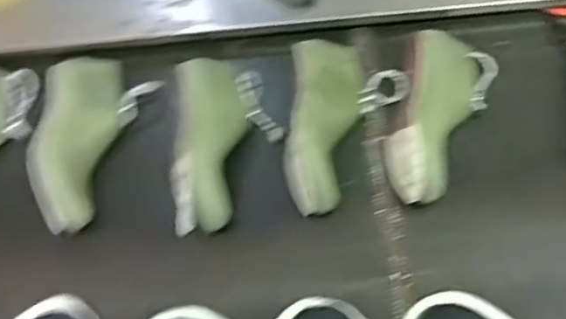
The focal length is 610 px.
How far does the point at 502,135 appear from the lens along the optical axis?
2.629ft

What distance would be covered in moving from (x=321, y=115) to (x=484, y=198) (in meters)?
0.23

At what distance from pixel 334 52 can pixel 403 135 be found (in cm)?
15.1

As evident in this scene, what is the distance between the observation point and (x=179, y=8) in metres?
0.91

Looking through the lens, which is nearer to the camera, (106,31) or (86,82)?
(86,82)

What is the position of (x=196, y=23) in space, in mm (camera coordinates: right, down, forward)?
(-125, -199, 899)

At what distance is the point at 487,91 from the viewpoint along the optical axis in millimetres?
823

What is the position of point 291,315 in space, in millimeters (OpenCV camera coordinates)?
(10, 181, 714)

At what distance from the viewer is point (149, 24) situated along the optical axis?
91.0 cm

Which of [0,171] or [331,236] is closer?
[331,236]

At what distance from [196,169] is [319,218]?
16.7 cm

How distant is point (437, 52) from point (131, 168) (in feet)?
1.40

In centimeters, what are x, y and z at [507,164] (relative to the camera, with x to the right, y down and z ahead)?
(29.1, 0.7, 78.1)

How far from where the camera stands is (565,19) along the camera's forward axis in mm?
862

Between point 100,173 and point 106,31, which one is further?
point 106,31

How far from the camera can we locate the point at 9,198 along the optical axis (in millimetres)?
843

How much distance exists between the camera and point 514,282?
0.72 meters

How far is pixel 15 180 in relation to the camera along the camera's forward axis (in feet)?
2.78

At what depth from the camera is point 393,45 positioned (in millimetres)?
884

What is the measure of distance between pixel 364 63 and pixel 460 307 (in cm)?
37.2

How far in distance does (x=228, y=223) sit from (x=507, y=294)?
0.35 meters
